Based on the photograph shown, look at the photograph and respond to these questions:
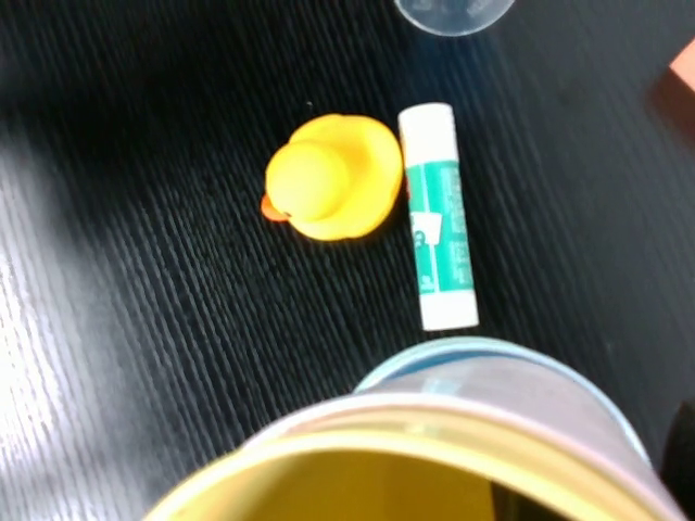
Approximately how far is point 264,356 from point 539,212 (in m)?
0.126

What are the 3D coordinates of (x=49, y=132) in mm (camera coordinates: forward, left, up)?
(293, 128, 60)

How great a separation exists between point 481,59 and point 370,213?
0.081m

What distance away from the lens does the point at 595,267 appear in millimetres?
259

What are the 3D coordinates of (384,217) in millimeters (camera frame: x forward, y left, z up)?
(254, -18, 20)

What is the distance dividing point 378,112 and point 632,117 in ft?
0.327

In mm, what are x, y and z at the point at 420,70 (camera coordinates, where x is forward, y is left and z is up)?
(272, -34, 82)

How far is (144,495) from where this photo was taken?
279 mm

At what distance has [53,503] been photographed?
0.285 m

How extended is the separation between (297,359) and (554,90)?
151 mm

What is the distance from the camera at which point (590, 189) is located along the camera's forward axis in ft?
0.853

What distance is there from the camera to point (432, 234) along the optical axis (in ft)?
0.802

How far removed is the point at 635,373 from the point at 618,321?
21mm

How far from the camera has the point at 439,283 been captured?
0.245m

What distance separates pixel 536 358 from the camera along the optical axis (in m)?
0.259

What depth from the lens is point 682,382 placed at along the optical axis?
0.254 metres

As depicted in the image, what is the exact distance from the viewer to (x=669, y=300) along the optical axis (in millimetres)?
258

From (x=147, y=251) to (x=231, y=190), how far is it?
45mm
